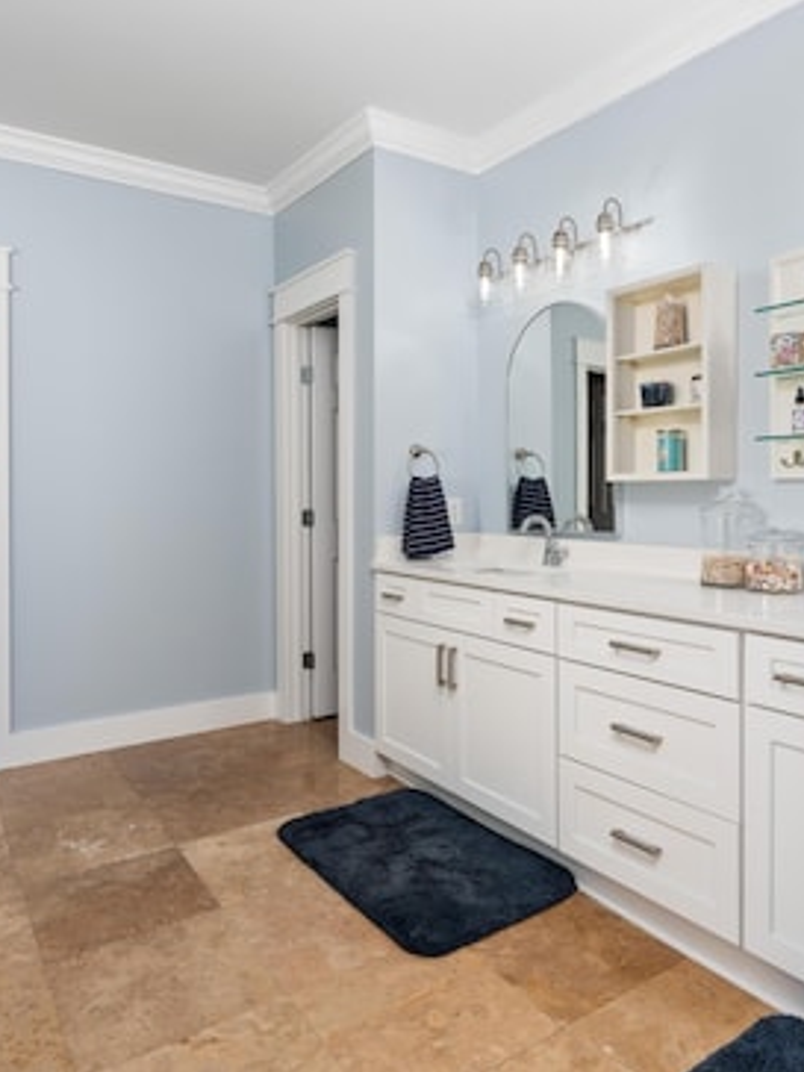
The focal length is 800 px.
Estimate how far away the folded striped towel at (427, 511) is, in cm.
327.1
